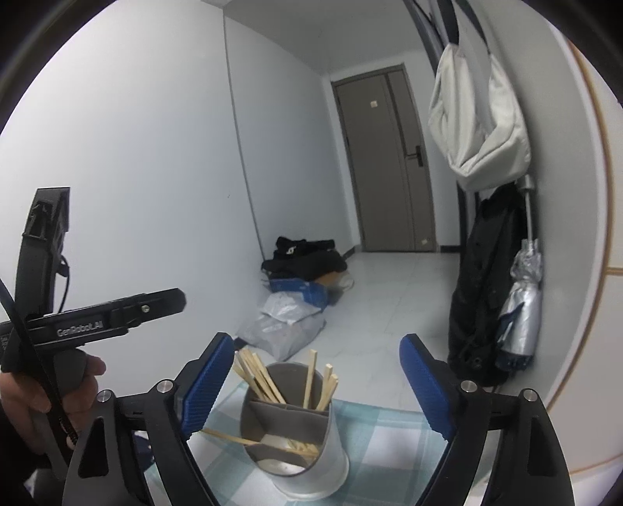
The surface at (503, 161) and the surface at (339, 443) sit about 1.5 feet from each other.
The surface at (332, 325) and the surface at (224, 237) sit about 2.6 feet from each other.
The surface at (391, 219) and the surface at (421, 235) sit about 1.2 feet from each other.
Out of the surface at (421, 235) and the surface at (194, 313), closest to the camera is the surface at (194, 313).
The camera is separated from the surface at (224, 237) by 4.1 feet.
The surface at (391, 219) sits 8.0 feet from the camera.
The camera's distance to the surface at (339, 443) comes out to 0.8 feet.
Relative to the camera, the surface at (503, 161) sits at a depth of 0.9 feet.
